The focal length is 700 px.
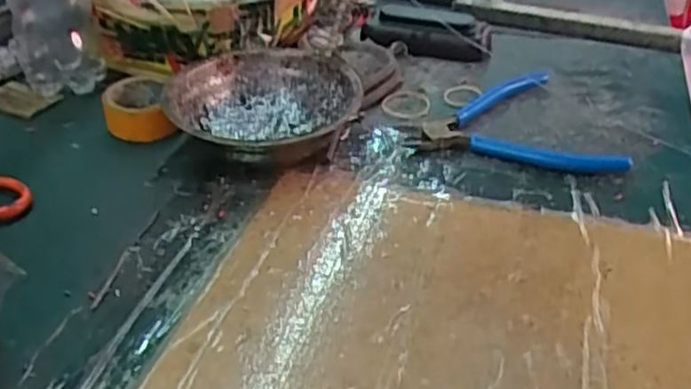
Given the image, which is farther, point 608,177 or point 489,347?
point 608,177

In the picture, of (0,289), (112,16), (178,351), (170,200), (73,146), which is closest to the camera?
(178,351)

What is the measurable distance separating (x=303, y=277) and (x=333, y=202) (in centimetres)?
7.1

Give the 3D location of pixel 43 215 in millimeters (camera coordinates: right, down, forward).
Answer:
(-178, 12, 416)

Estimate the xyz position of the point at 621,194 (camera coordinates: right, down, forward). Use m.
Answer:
(0.171, 0.000, 0.436)

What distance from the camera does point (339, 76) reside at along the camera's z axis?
1.589 ft

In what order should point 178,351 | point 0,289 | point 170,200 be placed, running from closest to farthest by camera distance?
point 178,351 < point 0,289 < point 170,200

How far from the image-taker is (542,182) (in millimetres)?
448

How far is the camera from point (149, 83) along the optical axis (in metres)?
0.511

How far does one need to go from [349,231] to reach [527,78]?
231 millimetres

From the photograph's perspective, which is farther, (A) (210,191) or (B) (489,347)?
(A) (210,191)

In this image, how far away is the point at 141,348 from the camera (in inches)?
13.12

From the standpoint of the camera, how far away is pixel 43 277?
36.9 centimetres

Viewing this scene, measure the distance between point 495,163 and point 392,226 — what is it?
0.102m

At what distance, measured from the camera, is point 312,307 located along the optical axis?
34.6cm

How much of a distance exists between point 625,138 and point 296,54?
24.1cm

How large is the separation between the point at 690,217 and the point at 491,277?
141 mm

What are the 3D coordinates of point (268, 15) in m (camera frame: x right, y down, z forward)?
(-0.058, -0.135, 0.533)

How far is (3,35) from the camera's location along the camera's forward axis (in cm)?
56.0

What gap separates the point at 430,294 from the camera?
0.359 m

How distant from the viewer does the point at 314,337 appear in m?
0.331

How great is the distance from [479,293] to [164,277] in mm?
165

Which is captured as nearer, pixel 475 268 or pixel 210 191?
pixel 475 268
